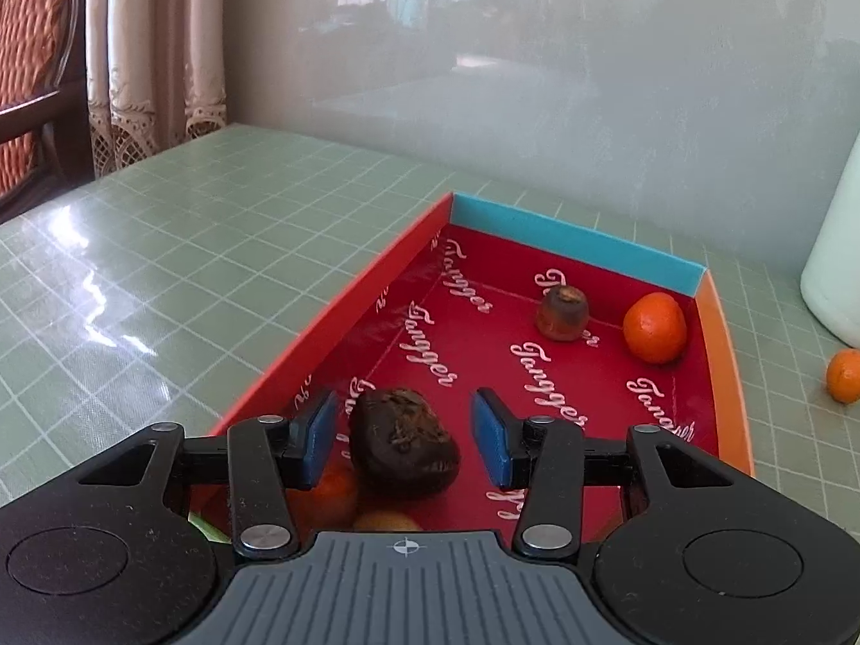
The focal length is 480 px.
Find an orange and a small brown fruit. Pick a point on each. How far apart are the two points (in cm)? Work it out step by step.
Orange: pixel (655, 326), depth ≈ 24.0 cm
Small brown fruit: pixel (563, 311), depth ≈ 25.9 cm
Offset in the image plane ≈ 5.1 cm
Depth offset = 25.9 − 24.0 = 1.9 cm
Distance = √(offset in the image plane² + depth offset²) = √(5.1² + 1.9²) = 5.4 cm
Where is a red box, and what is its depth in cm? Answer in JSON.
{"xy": [721, 353], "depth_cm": 18.7}
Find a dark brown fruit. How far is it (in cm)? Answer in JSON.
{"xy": [403, 443], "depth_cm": 15.9}
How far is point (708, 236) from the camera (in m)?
0.426
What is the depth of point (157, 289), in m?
0.275
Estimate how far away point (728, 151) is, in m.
0.382
